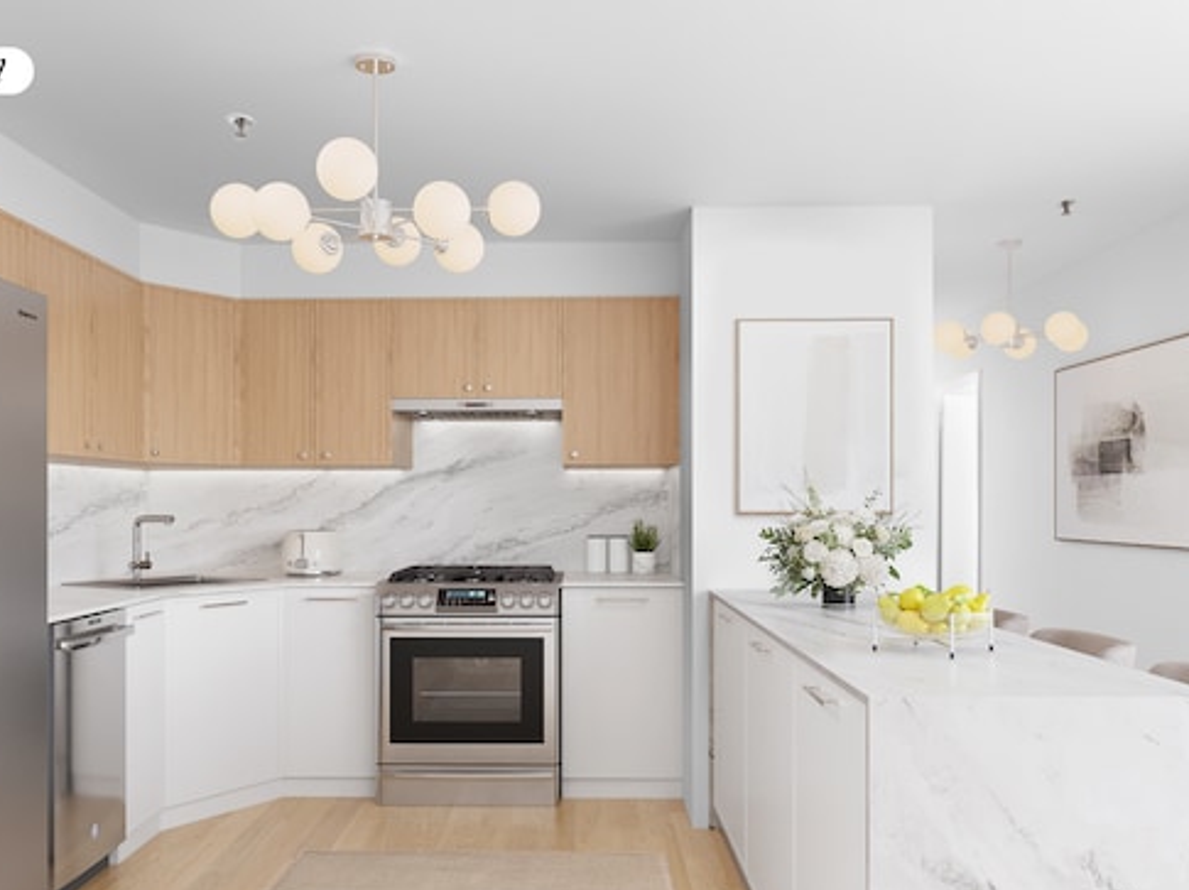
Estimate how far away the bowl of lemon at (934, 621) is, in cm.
251.1
